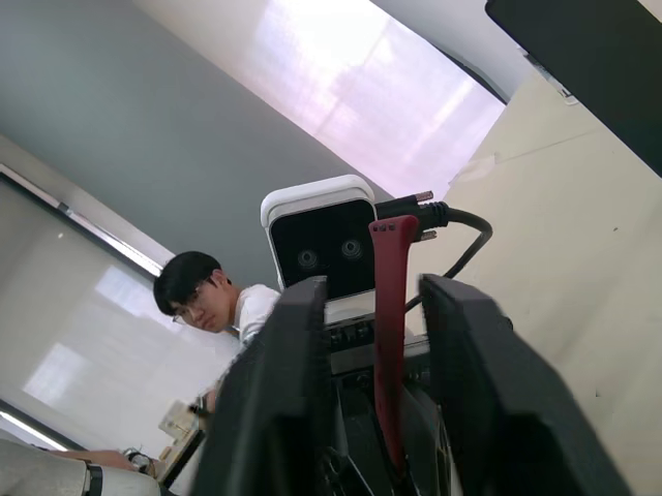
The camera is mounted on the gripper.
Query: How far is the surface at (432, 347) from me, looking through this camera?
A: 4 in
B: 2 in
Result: A
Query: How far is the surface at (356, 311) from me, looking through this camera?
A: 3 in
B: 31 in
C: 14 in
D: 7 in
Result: D
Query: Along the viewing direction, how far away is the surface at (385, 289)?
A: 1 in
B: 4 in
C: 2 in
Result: B
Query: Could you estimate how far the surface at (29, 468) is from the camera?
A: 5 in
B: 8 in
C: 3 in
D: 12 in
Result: D
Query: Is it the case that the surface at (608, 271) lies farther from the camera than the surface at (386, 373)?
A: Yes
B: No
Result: A
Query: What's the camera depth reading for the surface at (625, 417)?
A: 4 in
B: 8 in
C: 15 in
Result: B
